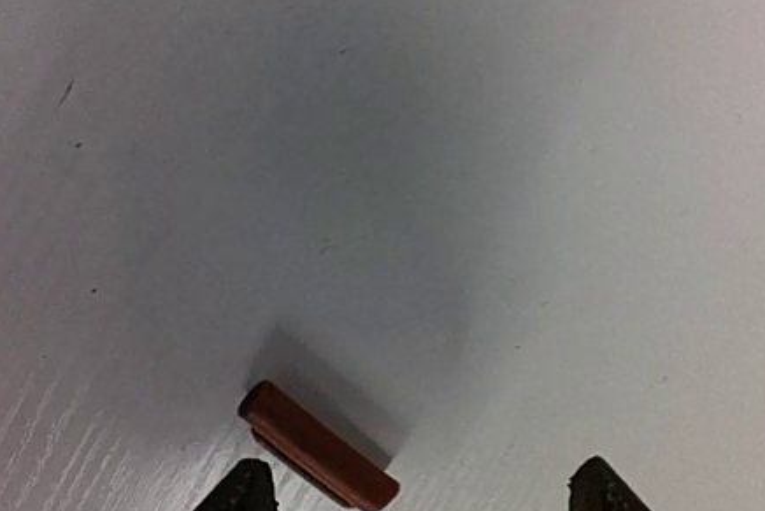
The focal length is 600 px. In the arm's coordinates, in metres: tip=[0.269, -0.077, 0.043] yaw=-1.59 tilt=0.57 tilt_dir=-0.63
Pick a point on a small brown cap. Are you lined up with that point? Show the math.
Small brown cap: pixel (318, 445)
Spot straight below the gripper: (364, 395)
Offset right in the picture ≈ -0.013 m
Offset up in the picture ≈ -0.009 m
Picture right, in the arm's axes = (cos(yaw), sin(yaw)) = (cos(-1.59), sin(-1.59)) = (-0.019, -1.000)
Picture up, in the arm's axes = (-sin(yaw), cos(yaw)) = (1.000, -0.019)
Move = offset right · picture right + offset up · picture up = -0.013 · (-0.019, -1.000) + (-0.009) · (1.000, -0.019) = (-0.009, 0.013) m
Target = tip + move = (0.269, -0.077) + (-0.009, 0.013) = (0.260, -0.064) m
Distance to move = √((-0.009)² + 0.013²) = 0.016 m
Lined up (within 0.02 m)? 0.016 < 0.02, so yes
